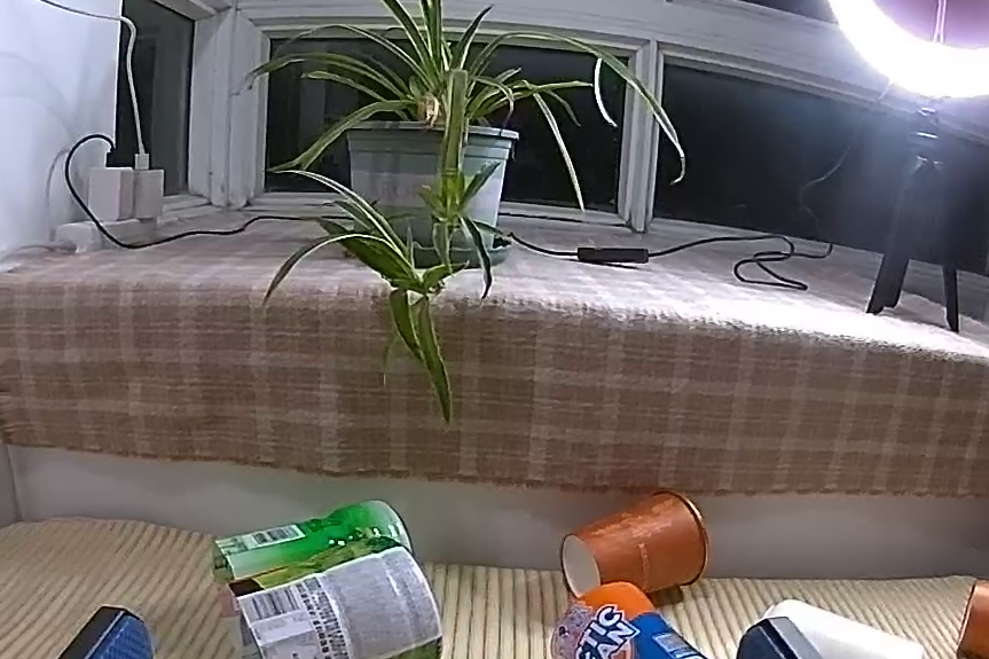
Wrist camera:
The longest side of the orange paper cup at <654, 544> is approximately 4.0 inches.
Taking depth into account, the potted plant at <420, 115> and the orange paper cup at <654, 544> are 14.4 inches apart.
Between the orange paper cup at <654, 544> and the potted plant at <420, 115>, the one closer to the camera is the orange paper cup.
